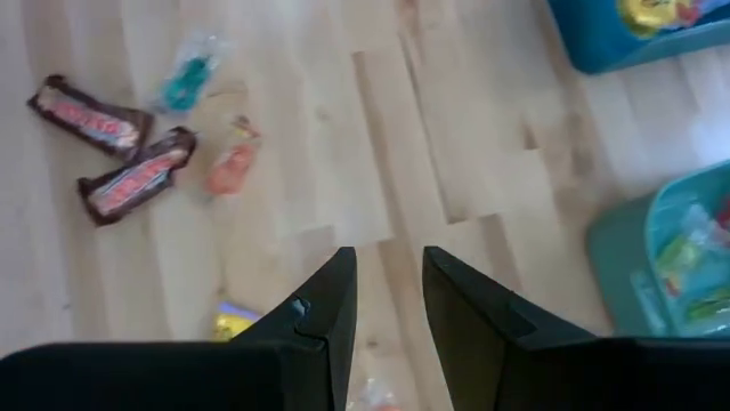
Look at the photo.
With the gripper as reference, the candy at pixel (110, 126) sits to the left.
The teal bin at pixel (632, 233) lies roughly 200 millimeters from the fingertips.
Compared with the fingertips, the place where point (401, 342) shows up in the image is lower.
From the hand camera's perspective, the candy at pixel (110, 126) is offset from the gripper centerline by 14 millimeters up.
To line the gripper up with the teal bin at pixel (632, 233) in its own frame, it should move 159 millimeters right and 43 millimeters down.
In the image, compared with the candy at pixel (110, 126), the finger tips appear lower.
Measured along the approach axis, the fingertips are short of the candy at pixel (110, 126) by 176 millimeters.
